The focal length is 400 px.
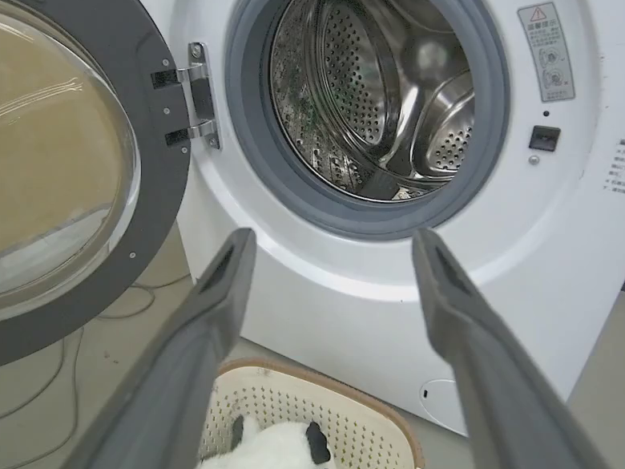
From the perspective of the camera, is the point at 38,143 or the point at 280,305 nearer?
the point at 38,143

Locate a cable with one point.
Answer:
[16,405]

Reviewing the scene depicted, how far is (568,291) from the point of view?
0.382 metres

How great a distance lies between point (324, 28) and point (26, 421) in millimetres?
896

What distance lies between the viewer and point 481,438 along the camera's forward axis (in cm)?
6.7

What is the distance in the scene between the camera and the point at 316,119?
825 millimetres

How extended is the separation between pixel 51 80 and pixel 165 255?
73.1 centimetres

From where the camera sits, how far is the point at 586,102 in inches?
12.09

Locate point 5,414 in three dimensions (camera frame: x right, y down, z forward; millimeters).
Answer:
(-524, 308, 675)

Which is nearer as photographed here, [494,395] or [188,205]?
[494,395]

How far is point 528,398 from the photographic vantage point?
6.3cm

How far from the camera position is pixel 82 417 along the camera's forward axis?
0.665 metres

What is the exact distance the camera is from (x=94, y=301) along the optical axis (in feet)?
1.604

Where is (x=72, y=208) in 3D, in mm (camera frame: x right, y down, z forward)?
(-245, -26, 404)

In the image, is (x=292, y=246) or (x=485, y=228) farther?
(x=292, y=246)

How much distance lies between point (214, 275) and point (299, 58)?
2.524ft

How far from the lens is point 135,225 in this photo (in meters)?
0.494

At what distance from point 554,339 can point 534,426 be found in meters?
0.433
